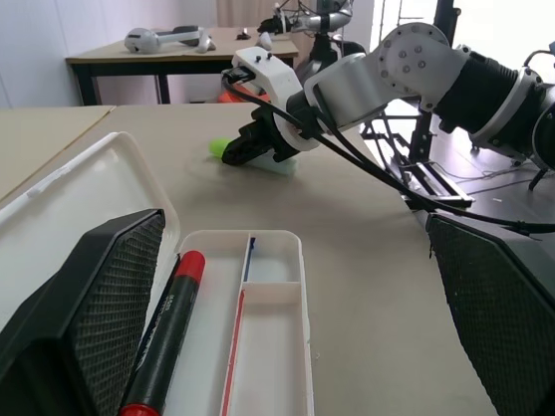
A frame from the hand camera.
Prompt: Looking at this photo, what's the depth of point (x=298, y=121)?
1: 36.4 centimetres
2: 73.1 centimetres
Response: 1

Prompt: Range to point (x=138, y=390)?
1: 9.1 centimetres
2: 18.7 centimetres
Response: 2

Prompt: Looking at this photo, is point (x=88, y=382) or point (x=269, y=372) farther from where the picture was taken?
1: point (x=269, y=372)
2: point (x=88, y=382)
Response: 1

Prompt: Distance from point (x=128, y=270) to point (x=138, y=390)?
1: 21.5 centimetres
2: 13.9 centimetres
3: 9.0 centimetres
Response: 2

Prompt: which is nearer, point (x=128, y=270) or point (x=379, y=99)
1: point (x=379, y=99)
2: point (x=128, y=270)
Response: 2

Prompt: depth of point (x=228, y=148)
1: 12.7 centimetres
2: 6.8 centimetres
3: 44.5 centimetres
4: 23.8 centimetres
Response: 3

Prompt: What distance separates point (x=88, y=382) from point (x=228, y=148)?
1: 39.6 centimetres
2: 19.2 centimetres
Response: 1

